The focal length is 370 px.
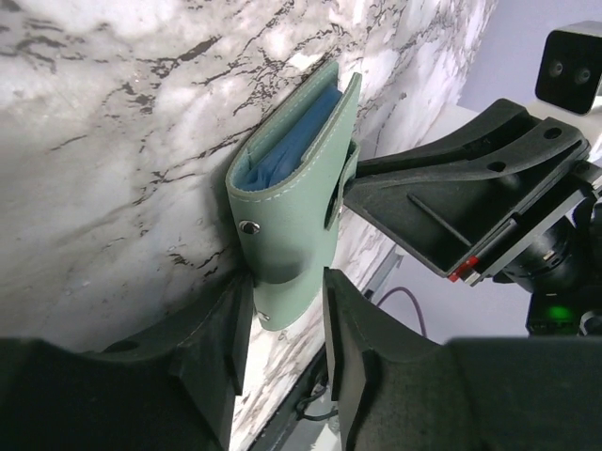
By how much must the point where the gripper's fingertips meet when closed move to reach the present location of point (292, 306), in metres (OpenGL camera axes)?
(0.001, -0.016, -0.018)

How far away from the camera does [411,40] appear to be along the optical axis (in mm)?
226

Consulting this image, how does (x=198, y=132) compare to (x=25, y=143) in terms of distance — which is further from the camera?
(x=198, y=132)

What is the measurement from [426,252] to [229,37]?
160 mm

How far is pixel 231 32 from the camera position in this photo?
0.298 feet

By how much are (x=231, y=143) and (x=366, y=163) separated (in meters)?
0.103

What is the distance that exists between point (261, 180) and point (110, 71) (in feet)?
0.186

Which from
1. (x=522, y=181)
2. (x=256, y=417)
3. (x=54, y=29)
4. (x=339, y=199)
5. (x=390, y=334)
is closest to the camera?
(x=54, y=29)

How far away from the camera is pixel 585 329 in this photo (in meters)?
0.248

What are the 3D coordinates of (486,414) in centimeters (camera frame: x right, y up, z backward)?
(1.5, -1.5, -3.0)

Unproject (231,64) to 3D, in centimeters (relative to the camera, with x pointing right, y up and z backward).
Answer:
(-1.9, 4.3, -9.6)

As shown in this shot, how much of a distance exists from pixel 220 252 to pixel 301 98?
6.2cm

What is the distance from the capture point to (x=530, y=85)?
1.775 ft

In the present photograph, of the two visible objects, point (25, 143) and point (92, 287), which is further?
point (92, 287)

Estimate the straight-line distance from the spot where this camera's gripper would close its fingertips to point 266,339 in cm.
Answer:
8.9

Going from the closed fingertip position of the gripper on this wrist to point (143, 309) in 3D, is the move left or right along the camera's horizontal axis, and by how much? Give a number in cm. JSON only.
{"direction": "left", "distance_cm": 4.0}

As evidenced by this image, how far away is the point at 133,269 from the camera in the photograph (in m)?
0.095

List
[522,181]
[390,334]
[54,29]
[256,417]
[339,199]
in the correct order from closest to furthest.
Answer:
[54,29], [390,334], [339,199], [522,181], [256,417]

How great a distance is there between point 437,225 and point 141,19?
17.5 centimetres

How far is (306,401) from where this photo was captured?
449 millimetres

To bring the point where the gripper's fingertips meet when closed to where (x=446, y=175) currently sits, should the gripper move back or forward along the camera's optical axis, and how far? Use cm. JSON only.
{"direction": "forward", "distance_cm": 3.7}

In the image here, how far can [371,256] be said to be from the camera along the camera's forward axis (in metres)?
0.450

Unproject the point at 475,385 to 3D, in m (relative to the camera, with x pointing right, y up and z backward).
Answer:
(0.015, -0.013, -0.031)

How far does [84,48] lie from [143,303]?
68 mm

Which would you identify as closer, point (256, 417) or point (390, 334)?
point (390, 334)

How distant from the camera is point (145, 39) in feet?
0.234

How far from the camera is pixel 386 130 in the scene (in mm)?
261
